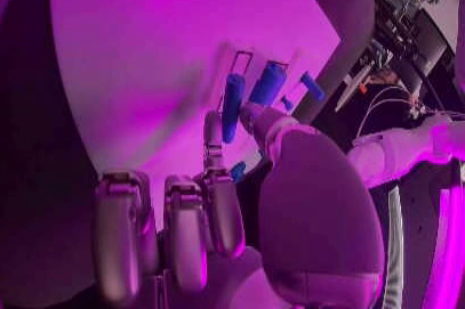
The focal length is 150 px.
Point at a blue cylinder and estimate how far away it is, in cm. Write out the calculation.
Location: (273, 78)
Edges: (259, 79), (279, 90)
Apparent span = sqrt((279 - 259)^2 + (90 - 79)^2) = 23 px
Physical span: about 2.2 cm
Depth = focal length * physical span / apparent span = 150 * 2.2 / 23 = 14.3 cm
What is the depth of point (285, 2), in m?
0.111
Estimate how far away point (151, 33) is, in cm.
6.8
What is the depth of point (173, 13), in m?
0.068
